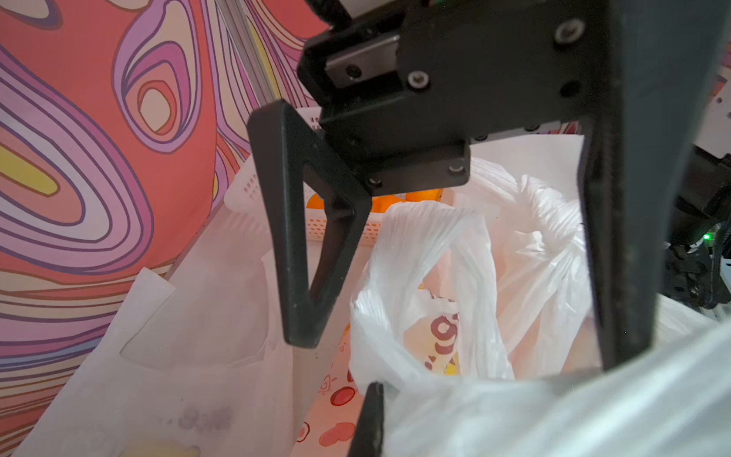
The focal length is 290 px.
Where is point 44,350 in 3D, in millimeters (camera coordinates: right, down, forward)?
(-421, 151, 404)

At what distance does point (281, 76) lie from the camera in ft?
2.394

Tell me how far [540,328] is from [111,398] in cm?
51.7

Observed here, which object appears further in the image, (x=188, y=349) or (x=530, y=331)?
(x=188, y=349)

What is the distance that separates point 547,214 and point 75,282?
23.26 inches

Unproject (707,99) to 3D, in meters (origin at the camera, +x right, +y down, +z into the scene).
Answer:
(0.064, -0.023, 0.052)

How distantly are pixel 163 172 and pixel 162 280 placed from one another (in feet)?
0.602

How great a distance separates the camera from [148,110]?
20.21 inches

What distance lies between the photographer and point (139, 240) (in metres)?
0.509

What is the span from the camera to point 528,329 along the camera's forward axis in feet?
0.616

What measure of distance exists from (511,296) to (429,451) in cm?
15.6

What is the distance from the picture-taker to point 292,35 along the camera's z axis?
25.73 inches

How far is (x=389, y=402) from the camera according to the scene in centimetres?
8.1

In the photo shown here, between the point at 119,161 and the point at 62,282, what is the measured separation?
179 millimetres

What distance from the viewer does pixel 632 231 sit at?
0.192 feet

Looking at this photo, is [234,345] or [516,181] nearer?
[516,181]

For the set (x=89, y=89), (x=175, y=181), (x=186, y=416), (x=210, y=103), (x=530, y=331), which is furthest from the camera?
(x=210, y=103)

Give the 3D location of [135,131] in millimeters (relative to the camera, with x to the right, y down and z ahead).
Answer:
(-370, -146, 497)

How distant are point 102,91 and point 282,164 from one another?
53.0 centimetres

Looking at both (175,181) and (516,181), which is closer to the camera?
(516,181)

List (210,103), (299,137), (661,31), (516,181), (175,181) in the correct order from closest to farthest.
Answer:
1. (661,31)
2. (299,137)
3. (516,181)
4. (175,181)
5. (210,103)

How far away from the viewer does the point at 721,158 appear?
28.2 centimetres

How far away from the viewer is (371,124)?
0.114 meters
